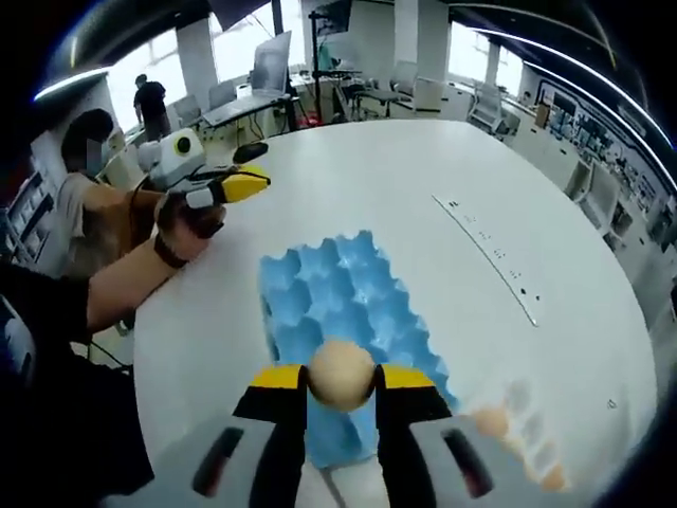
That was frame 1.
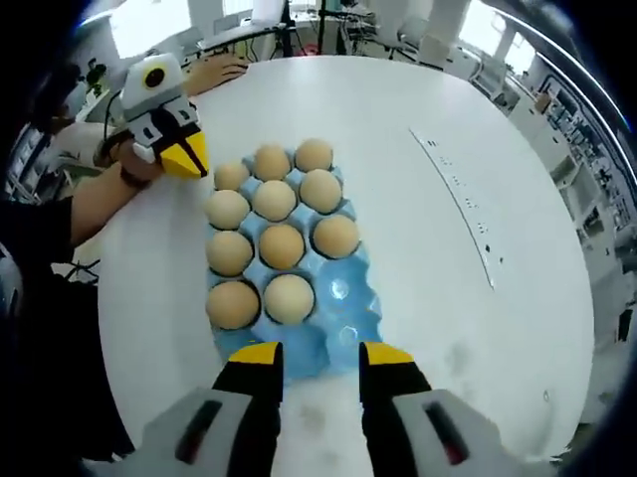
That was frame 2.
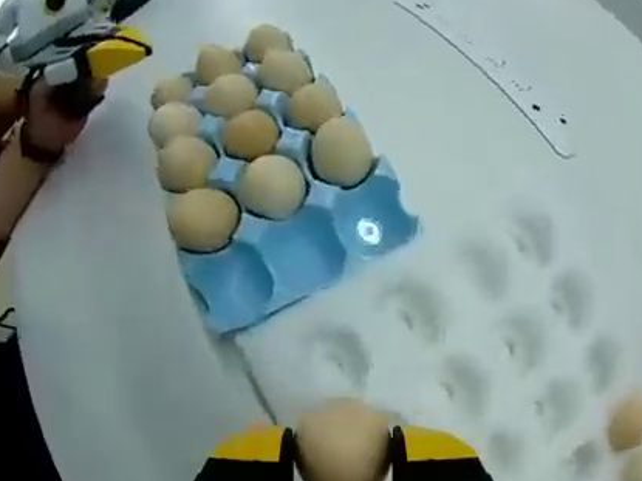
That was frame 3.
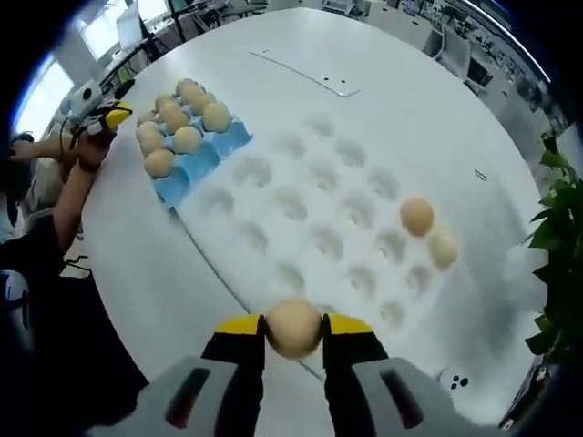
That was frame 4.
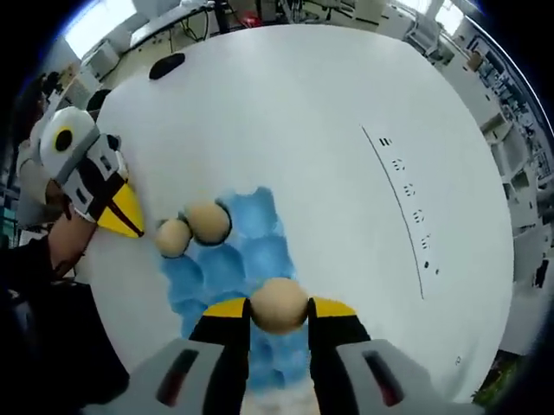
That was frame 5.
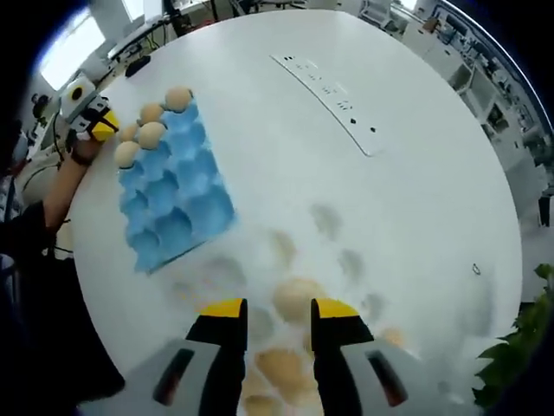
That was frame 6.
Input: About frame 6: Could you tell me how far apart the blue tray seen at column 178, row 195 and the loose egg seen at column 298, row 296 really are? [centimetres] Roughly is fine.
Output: Looks like 16 centimetres.
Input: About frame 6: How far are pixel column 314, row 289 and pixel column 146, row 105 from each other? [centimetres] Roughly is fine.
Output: ~34 centimetres
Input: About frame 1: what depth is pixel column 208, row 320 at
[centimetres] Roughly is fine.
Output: Roughly 25 centimetres from the viewpoint.
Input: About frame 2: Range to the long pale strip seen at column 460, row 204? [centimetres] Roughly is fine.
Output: I'd say 26 centimetres.
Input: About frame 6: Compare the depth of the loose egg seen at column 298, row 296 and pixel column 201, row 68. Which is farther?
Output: Pixel column 201, row 68 is deeper.
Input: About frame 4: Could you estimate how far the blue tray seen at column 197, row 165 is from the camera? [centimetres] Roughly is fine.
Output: About 22 centimetres from the camera.
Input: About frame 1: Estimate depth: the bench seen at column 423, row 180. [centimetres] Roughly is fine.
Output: It's about 43 centimetres away.
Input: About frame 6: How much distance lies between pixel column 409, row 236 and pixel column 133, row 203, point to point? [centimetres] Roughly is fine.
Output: It's about 36 centimetres.
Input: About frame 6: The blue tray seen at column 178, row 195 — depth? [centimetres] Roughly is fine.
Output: Its depth is about 18 centimetres.
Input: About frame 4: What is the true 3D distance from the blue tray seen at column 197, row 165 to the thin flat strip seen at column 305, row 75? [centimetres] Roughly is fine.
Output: Best guess: 28 centimetres.
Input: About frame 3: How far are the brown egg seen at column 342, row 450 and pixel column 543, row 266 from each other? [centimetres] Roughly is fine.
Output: Approximately 18 centimetres.
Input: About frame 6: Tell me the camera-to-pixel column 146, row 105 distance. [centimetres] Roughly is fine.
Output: Pixel column 146, row 105 sits about 19 centimetres away.
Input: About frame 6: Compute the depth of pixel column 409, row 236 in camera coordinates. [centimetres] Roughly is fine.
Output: Roughly 20 centimetres.
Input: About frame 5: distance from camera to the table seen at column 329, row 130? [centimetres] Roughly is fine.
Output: Approximately 24 centimetres.
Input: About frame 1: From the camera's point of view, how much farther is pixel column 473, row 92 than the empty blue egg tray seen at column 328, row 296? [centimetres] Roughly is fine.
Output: About 163 centimetres further away.
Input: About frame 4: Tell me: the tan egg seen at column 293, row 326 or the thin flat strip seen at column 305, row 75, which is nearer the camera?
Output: I'd say the tan egg.
